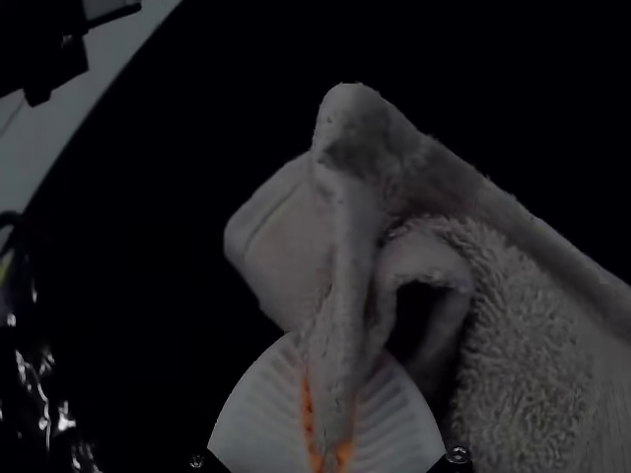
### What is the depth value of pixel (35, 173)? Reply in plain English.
Around 44.3 centimeters.

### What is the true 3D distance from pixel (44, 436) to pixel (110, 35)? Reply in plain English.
Best guess: 38.1 centimeters.

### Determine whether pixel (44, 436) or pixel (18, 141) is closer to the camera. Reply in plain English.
Pixel (44, 436) is the nearer one.

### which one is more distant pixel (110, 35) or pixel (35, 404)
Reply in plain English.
Pixel (110, 35) is the more distant one.

